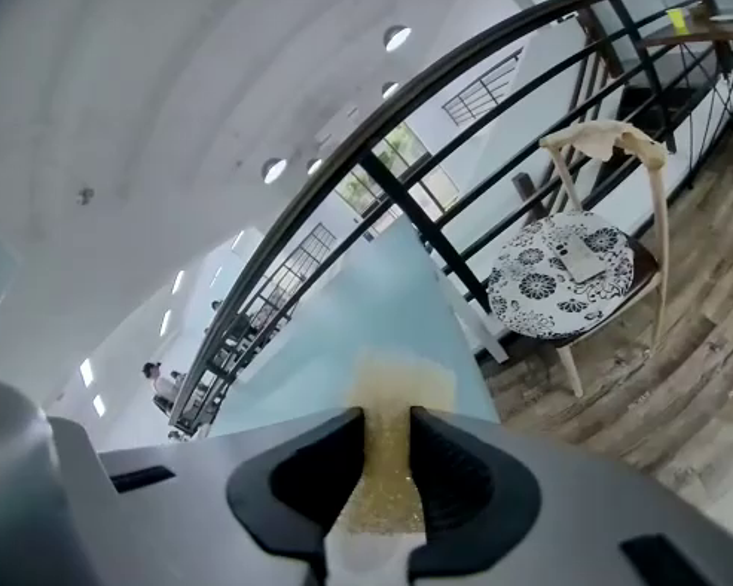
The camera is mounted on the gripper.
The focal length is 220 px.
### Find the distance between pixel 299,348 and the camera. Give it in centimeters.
Around 57 centimeters.

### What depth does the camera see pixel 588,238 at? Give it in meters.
It's 0.43 meters away.

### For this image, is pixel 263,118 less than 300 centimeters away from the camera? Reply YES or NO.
NO

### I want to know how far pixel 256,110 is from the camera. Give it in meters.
Close to 3.34 meters.

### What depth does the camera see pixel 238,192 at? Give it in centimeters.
411 centimeters from the camera.

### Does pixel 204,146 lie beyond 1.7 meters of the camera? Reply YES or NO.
YES

